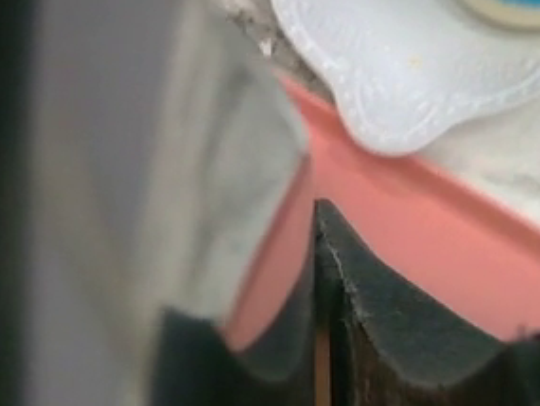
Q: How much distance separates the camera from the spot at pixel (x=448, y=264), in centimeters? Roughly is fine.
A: 28 cm
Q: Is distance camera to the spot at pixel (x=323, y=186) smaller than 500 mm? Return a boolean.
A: true
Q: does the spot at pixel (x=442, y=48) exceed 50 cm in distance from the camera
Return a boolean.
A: false
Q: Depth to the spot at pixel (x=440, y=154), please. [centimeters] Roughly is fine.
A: 30 cm
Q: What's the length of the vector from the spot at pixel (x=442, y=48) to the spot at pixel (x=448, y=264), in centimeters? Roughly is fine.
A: 9 cm
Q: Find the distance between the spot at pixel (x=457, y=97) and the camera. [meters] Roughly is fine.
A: 0.30 m
